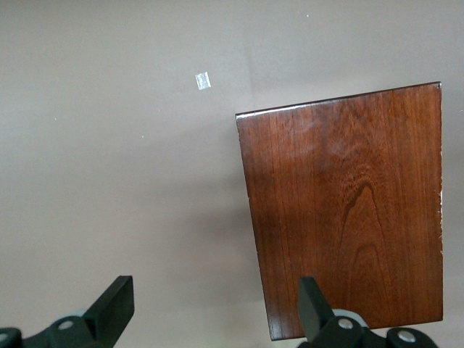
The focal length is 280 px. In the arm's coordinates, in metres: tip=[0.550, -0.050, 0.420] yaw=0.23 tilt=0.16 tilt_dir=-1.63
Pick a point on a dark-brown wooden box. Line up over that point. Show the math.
Dark-brown wooden box: pixel (344, 170)
Where the gripper would land: (238, 158)
Gap right in the image ≈ 0.144 m
Gap up in the image ≈ 0.019 m, ignoring height (the point only appears below the landing spot because of the viewpoint)
Image right, in the arm's axes = (cos(yaw), sin(yaw)) = (cos(0.23), sin(0.23)) = (0.974, 0.228)
Image up, in the arm's axes = (-sin(yaw), cos(yaw)) = (-0.228, 0.974)
Move = gap right × image right + gap up × image up = 0.144 × (0.974, 0.228) + 0.019 × (-0.228, 0.974) = (0.136, 0.051) m
New position = tip + move = (0.550, -0.050) + (0.136, 0.051) = (0.686, 0.001) m
Distance to move = √(0.136² + 0.051²) = 0.145 m
Already lined up (within 0.02 m)? 0.145 ≥ 0.02, so no
